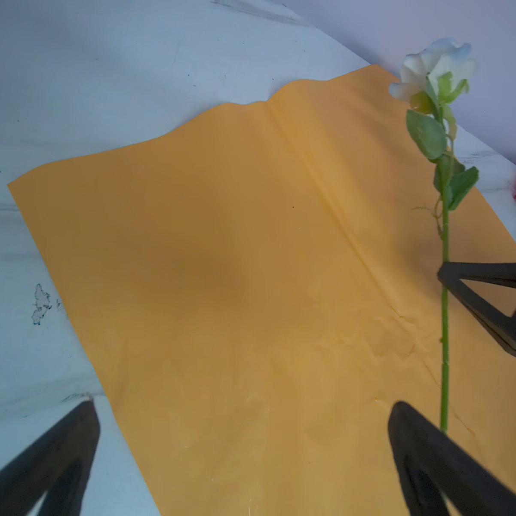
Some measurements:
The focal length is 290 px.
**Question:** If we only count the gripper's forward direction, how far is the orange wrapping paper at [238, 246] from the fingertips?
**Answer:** 0.194 m

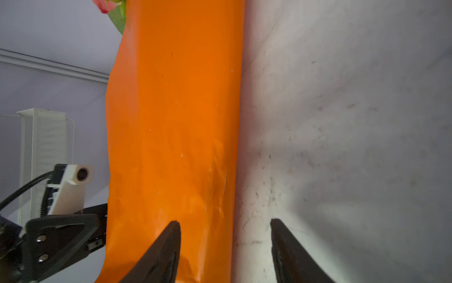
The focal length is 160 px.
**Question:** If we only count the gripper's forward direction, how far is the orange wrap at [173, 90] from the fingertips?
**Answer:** 0.078 m

